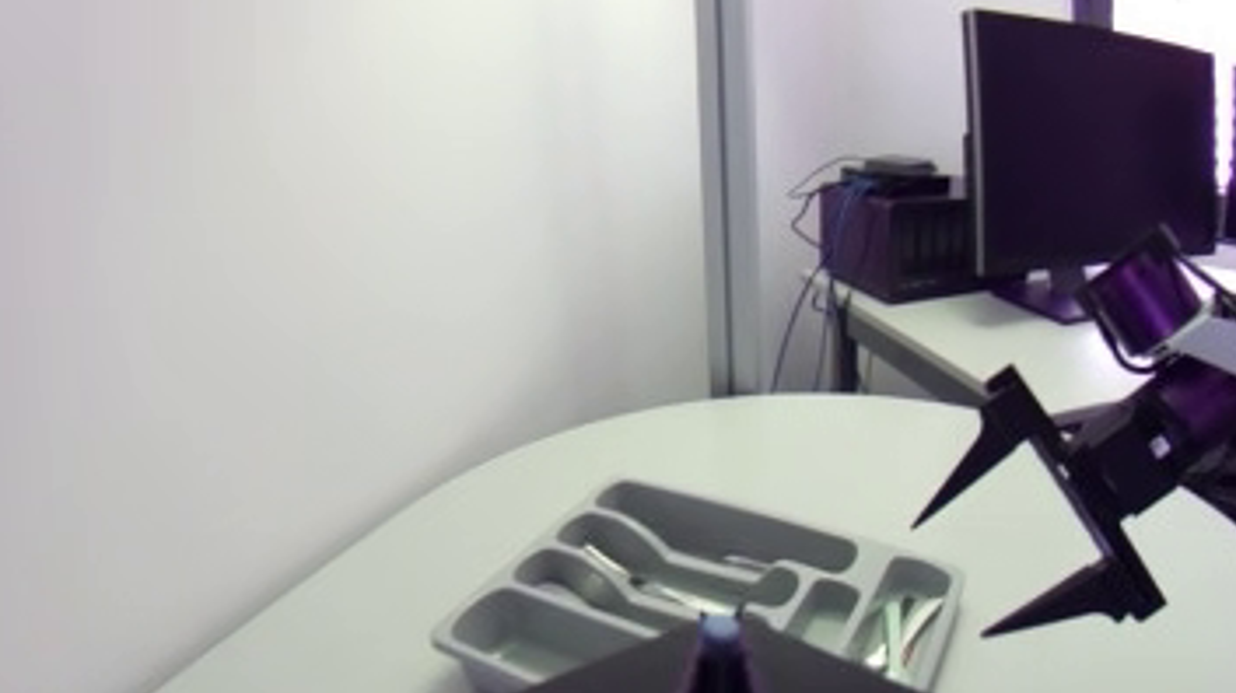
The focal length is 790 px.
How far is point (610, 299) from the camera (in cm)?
119.8
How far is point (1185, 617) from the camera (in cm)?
62.3
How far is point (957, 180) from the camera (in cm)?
147.2
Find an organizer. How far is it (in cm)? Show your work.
Position in the image: (656, 558)
Edge pixels: (480, 589), (960, 581)
Size in the image = sqrt((960 - 480)^2 + (589 - 581)^2) = 480 px
Actual size ≈ 41.0 cm
Distance = focal length * actual size / size in the image = 790 * 41.0 / 480 = 67.5 cm
